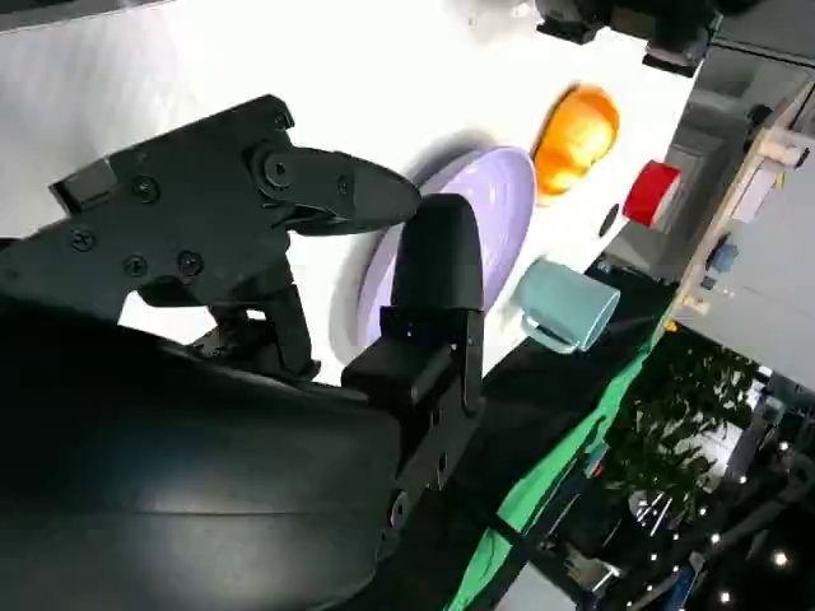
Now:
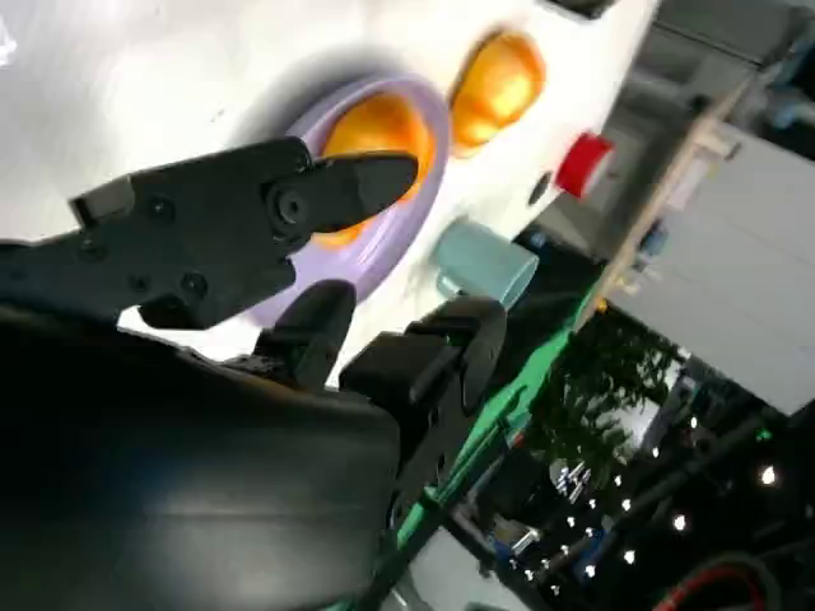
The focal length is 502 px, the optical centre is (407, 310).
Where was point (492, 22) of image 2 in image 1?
[569, 81]
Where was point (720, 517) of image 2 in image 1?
out of view
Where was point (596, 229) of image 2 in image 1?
[661, 251]
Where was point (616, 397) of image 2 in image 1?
[694, 422]
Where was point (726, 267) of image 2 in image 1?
[806, 279]
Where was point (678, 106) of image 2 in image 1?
[736, 119]
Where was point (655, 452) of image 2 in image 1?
[743, 480]
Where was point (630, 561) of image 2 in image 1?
[726, 602]
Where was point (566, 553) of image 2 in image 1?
[652, 593]
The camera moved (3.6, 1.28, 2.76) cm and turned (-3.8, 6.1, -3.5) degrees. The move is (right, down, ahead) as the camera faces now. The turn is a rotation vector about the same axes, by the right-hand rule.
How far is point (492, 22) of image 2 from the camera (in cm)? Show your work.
Same point in image 1: (569, 81)
Lens distortion: small
With the camera's turn undone = (569, 81) rotated by (3.8, -6.1, 3.5) degrees = (530, 56)
Parallax in x = 530 - 492 = 38 px
Pixels from centre = 530 - 407 = 123 px
Depth = (focal length × move right - pixels from centre × move ahead) / parallax = (502 × 3.6 - 123 × 2.76) / 38 = (1807.2 - 339.48) / 38 = 1467.72 / 38 = 38.6 cm
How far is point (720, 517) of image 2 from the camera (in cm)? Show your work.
Same point in image 1: out of view, so can't triangulate
Estimated depth ≈ 476.0 cm
